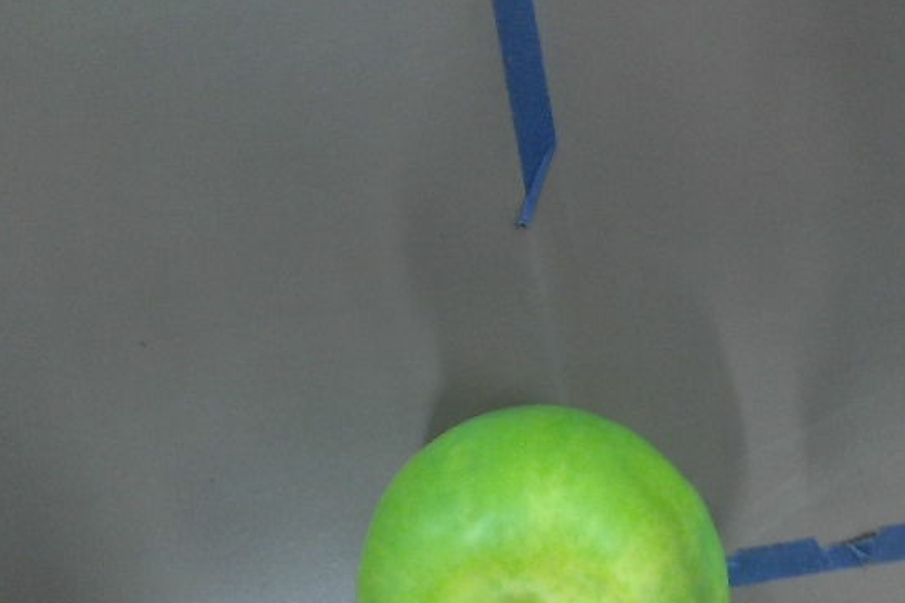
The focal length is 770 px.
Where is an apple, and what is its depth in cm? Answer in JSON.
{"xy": [544, 584], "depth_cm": 14.2}
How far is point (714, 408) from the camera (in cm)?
19.9
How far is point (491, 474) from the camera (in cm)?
15.1
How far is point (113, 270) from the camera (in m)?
0.206
